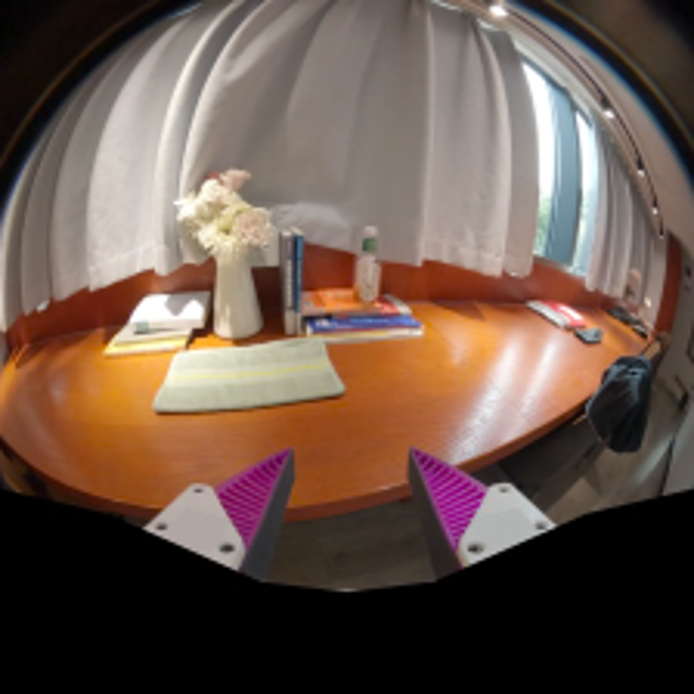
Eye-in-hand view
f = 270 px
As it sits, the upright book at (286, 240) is 23.9 cm tall.
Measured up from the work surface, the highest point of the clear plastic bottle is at 23.8 cm.
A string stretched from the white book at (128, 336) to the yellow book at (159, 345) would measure 12.6 cm.
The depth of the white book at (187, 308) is 60.6 cm.
